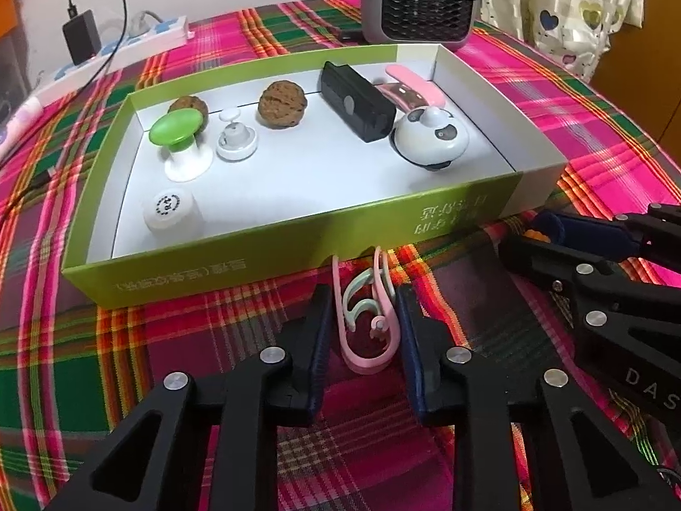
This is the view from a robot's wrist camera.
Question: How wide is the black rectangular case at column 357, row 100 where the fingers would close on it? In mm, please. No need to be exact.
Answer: about 29 mm

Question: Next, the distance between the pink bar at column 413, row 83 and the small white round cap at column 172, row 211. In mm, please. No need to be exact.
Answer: about 163 mm

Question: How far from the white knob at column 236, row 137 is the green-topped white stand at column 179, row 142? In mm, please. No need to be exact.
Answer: about 33 mm

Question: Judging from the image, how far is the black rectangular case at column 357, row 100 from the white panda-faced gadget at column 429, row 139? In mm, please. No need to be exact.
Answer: about 49 mm

